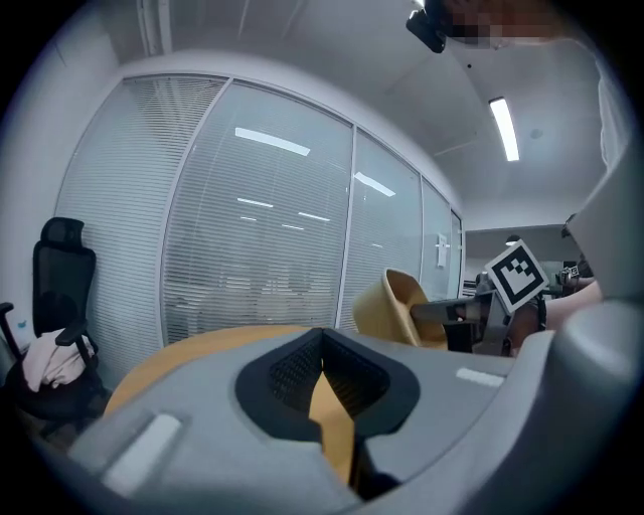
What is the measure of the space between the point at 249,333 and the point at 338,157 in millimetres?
1320

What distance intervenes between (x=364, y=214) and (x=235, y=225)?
3.037 feet

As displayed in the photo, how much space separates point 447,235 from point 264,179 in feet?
8.89

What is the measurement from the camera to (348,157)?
3.665ft

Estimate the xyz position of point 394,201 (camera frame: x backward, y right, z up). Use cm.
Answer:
(-137.2, 71.4, 52.3)

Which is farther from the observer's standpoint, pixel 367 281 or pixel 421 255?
pixel 421 255

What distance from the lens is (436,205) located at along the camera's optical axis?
1.88 metres

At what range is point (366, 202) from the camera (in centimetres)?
118.6

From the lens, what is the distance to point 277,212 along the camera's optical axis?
86.5 centimetres

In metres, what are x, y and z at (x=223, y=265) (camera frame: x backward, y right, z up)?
(-0.729, -0.528, -0.057)

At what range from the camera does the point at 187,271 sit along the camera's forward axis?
637 millimetres

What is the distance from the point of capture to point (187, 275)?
0.64 meters

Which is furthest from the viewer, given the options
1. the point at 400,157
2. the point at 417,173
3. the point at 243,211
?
the point at 417,173

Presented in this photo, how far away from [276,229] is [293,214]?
145 mm

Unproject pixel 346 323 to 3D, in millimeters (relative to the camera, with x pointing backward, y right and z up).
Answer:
(-1084, 182, -523)

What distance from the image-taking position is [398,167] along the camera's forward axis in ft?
4.74

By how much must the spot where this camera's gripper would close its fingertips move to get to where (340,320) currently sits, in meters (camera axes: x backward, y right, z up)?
(-0.949, 0.124, -0.432)

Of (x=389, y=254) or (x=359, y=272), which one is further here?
(x=389, y=254)

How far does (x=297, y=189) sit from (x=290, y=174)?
11.1 cm

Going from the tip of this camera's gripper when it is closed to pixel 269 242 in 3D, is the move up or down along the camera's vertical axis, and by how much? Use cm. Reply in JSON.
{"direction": "up", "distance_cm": 12.0}

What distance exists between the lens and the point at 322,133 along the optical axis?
3.310 feet

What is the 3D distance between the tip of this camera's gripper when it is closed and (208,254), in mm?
844

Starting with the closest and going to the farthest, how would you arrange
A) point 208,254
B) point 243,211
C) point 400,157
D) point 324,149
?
point 208,254 < point 243,211 < point 324,149 < point 400,157

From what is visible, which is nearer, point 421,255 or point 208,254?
point 208,254

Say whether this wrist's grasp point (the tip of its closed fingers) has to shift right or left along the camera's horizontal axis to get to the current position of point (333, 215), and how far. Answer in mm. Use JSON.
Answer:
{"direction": "right", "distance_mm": 69}

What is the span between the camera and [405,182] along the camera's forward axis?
1481 millimetres

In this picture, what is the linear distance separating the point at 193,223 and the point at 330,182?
2.970 ft
